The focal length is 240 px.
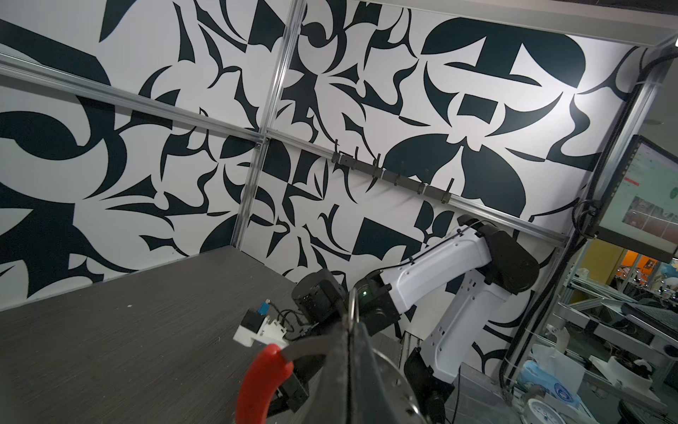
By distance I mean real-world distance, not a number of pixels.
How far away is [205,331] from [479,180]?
2.642 ft

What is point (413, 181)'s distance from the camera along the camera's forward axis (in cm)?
74.5

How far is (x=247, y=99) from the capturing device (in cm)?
81.0

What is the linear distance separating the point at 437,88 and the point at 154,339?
36.39 inches

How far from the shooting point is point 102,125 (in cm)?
50.0

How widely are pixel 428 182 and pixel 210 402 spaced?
0.710 metres

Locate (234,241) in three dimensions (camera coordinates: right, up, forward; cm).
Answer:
(-46.5, -14.9, 97.1)

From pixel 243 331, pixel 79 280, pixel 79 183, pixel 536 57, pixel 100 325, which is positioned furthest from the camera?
pixel 536 57

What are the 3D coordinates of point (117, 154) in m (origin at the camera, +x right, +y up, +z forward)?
(-0.529, 0.102, 0.541)

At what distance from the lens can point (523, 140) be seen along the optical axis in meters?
0.667

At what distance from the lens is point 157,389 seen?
400 millimetres

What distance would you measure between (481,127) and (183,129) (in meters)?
0.848

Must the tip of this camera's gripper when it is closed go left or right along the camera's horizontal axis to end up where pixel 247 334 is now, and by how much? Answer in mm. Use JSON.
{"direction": "left", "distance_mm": 155}

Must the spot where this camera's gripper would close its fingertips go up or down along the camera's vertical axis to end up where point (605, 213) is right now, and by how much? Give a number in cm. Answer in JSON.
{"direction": "up", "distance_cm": 2.9}

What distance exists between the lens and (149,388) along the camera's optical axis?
1.307 feet

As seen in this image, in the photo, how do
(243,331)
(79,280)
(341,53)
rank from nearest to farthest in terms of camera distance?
(243,331) < (79,280) < (341,53)

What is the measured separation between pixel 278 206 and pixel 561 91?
941 mm

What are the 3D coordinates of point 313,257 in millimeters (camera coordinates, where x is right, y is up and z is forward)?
(-128, -193, 892)

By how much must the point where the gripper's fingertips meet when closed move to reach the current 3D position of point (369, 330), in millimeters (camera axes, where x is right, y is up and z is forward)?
(35, -135, 275)

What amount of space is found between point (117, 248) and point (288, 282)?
0.467 meters

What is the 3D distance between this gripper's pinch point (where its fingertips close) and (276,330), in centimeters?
34.7

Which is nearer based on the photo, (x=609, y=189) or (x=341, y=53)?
(x=609, y=189)

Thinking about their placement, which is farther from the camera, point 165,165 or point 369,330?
point 165,165

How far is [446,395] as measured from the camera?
0.441m

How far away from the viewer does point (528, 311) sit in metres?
0.673

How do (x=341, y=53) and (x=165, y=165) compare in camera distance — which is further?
(x=341, y=53)

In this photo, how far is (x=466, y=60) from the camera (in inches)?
27.69
